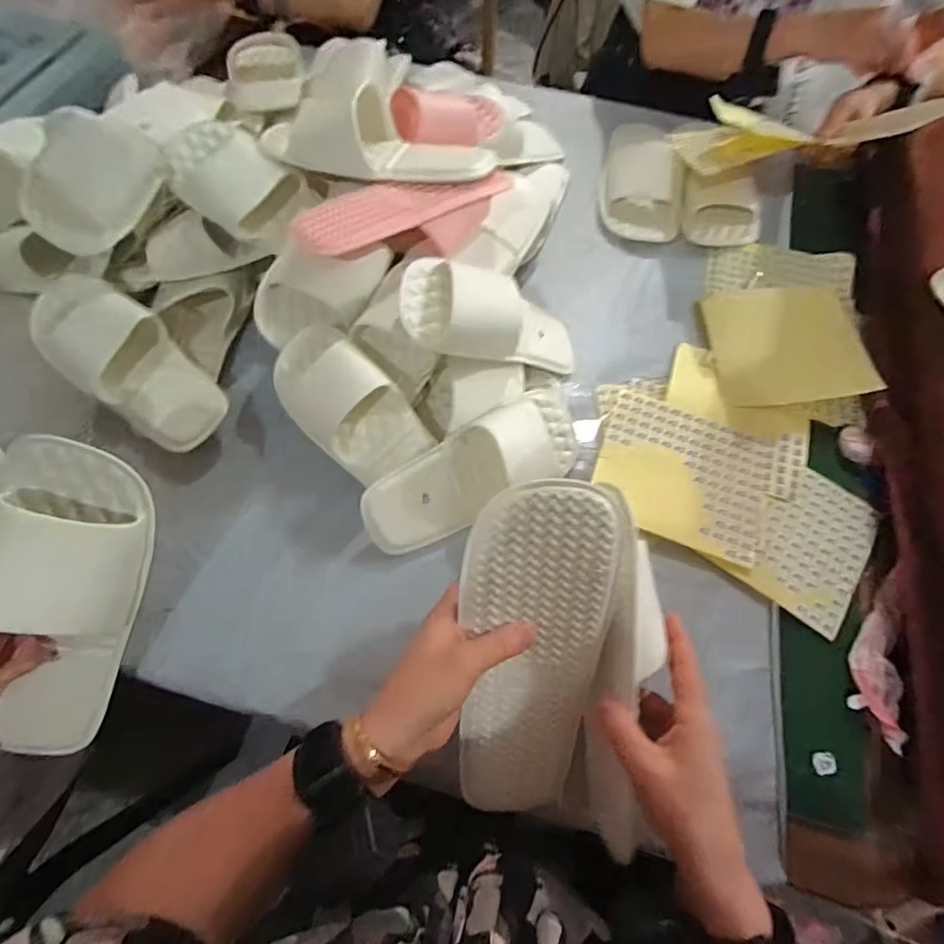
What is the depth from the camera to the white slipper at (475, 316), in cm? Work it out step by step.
Edge pixels: (398, 300), (568, 334)
Physical size across the view ≈ 18.0 cm
Size in the image = sqrt((568 - 398)^2 + (334 - 300)^2) = 173 px
Focal length ≈ 500 px
Depth = focal length * physical size / size in the image = 500 * 18.0 / 173 = 52.0 cm
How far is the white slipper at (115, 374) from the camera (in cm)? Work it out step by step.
Edge pixels: (37, 296), (217, 429)
Physical size across the view ≈ 24.0 cm
Size in the image = sqrt((217 - 37)^2 + (429 - 296)^2) = 224 px
Depth = focal length * physical size / size in the image = 500 * 24.0 / 224 = 53.6 cm
